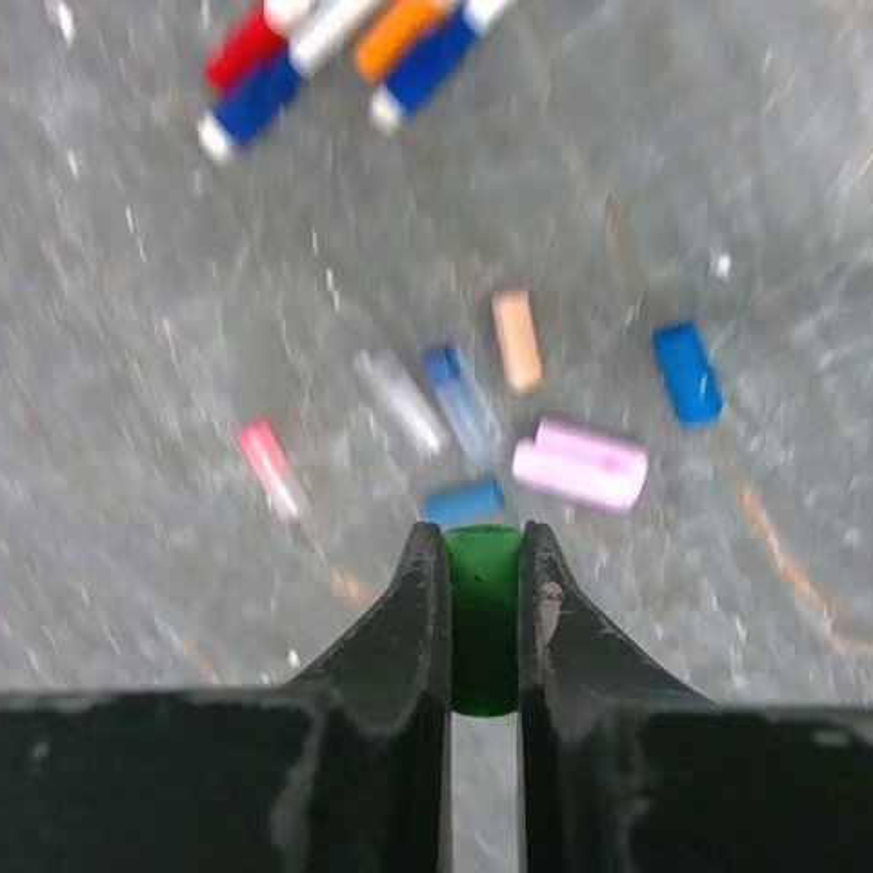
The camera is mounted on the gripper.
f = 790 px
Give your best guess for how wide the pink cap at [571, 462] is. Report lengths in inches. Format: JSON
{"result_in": 0.9}

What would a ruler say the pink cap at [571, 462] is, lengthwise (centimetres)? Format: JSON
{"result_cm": 4.5}

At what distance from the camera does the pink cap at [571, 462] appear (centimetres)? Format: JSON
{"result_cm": 26.9}

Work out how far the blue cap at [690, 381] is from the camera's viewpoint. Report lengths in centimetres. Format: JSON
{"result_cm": 24.9}

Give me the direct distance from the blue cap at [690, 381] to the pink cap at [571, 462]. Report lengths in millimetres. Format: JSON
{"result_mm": 49}

